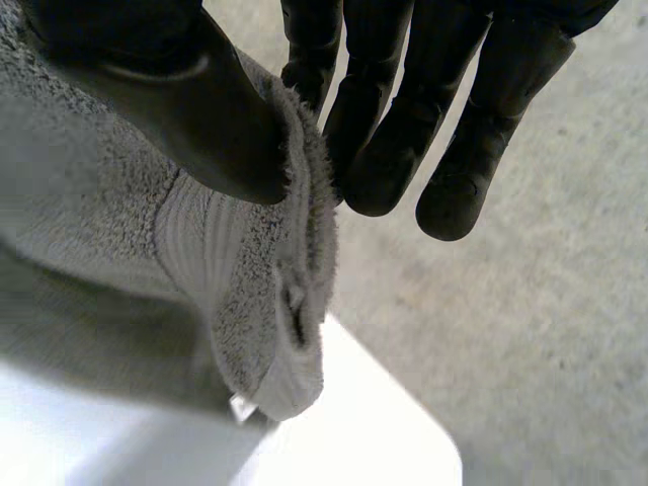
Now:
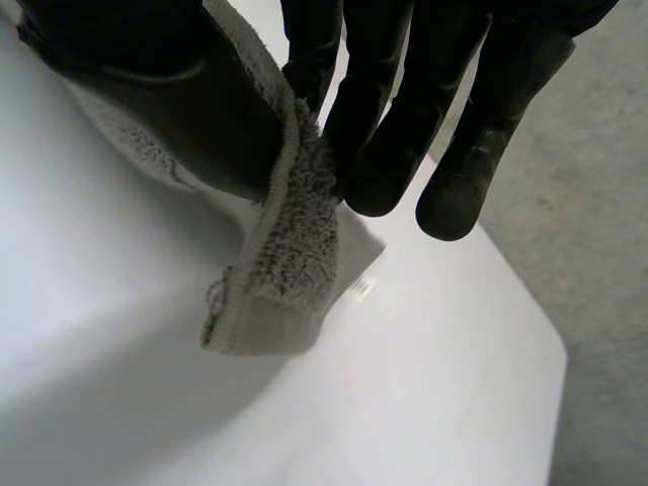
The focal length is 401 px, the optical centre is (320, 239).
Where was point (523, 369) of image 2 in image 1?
out of view
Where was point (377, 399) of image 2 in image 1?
out of view
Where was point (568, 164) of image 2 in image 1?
[413, 261]
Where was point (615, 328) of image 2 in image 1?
[497, 417]
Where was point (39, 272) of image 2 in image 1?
out of view
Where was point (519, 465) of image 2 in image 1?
out of view
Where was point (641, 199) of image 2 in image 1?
[483, 286]
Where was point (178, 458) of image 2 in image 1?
out of view
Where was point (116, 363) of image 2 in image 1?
out of view
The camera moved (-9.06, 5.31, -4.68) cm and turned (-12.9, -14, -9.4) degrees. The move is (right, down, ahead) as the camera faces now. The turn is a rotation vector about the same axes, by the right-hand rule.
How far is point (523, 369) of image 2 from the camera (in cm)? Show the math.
Match in image 1: out of view, so can't triangulate
Depth by eye ≈ 54.3 cm
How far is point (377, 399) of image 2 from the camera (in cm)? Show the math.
Match in image 1: out of view, so can't triangulate
Depth by eye ≈ 34.0 cm
